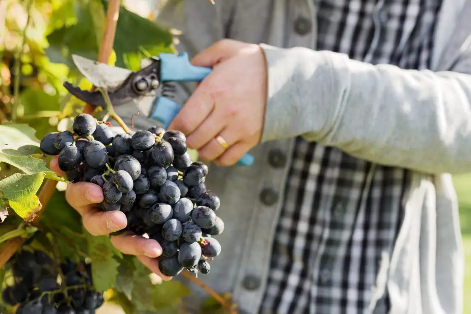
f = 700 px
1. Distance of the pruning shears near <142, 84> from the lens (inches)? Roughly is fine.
I'd estimate 26 in.
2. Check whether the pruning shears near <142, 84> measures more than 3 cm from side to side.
Yep
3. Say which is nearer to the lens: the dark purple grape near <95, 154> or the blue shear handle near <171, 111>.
Going with the dark purple grape.
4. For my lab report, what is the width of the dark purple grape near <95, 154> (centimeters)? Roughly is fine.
2 cm
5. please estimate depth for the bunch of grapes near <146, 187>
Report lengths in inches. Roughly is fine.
The camera is 22 in from the bunch of grapes near <146, 187>.
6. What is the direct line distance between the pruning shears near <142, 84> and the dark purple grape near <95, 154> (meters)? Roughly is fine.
approx 0.14 m
